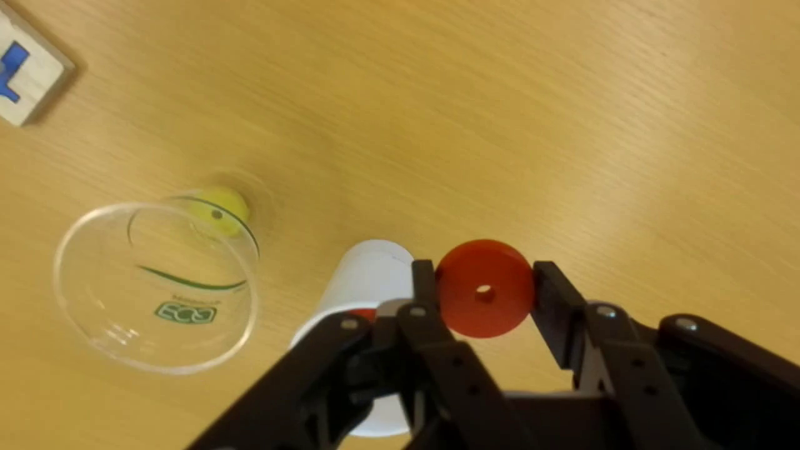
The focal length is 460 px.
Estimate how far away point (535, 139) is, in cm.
30.2
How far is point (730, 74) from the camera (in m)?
0.29
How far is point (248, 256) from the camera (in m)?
0.24
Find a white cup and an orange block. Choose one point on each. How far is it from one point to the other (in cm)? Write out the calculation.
White cup: pixel (375, 274), depth ≈ 26.0 cm
Orange block: pixel (483, 272), depth ≈ 16.0 cm
Offset across the image ≈ 4.5 cm
Depth offset = 26.0 - 16.0 = 10.0 cm
Distance = √(offset across the image² + depth offset²) = √(4.5² + 10.0²) = 11.0 cm
